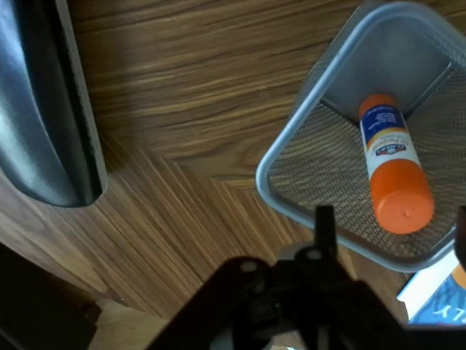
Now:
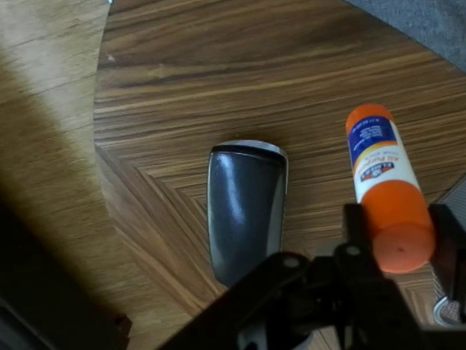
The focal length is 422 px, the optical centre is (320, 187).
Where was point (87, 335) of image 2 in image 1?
[47, 321]
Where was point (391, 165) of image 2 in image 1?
moved
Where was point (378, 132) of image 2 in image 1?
moved
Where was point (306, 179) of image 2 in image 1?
[112, 18]
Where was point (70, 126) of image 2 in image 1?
hidden
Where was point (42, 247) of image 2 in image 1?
out of view
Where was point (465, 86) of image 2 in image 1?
out of view
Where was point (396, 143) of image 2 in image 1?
moved
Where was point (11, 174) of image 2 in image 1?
out of view
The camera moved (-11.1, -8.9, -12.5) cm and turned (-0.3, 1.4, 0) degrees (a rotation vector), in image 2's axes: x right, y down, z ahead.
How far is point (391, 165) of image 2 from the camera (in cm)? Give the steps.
In image 1: it moved, so can't triangulate
Estimated depth ≈ 17.9 cm
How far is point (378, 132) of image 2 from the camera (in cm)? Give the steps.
In image 1: it moved, so can't triangulate
Estimated depth ≈ 20.3 cm
